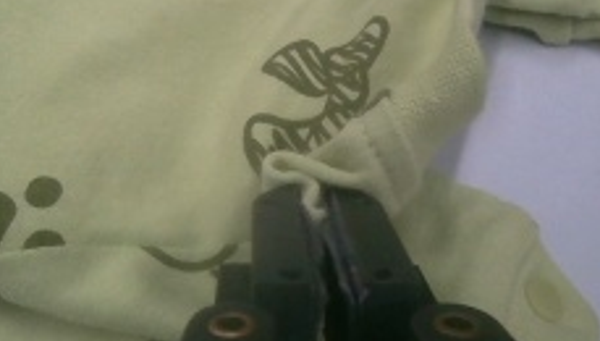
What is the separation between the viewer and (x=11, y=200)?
106mm

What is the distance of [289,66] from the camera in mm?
127

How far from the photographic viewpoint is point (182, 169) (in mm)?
113

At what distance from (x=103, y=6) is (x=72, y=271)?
67mm

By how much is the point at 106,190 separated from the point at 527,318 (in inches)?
3.27

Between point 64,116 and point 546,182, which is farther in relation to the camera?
point 546,182

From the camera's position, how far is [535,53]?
0.185 meters

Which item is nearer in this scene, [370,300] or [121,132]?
[370,300]

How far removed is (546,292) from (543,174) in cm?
6.0

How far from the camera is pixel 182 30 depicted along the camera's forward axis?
137mm

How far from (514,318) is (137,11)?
0.106 meters

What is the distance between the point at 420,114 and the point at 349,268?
0.129ft

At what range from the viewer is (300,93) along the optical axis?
12.2cm

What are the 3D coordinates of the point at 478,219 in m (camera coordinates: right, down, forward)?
(0.035, 0.010, 0.114)

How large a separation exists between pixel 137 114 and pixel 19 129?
2.4 centimetres

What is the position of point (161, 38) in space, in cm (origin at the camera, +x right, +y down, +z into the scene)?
(-3.3, -3.1, 13.5)

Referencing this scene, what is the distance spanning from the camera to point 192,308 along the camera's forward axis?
9.1 centimetres

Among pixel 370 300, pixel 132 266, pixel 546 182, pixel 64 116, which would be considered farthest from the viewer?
pixel 546 182

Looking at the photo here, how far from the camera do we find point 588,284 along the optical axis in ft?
0.460

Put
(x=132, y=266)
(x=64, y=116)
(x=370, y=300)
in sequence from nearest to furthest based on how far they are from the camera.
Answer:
(x=370, y=300)
(x=132, y=266)
(x=64, y=116)

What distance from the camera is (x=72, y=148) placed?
11.5 centimetres

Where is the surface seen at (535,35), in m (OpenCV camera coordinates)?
(0.075, -0.043, 0.190)

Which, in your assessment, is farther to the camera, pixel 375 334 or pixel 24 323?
pixel 24 323
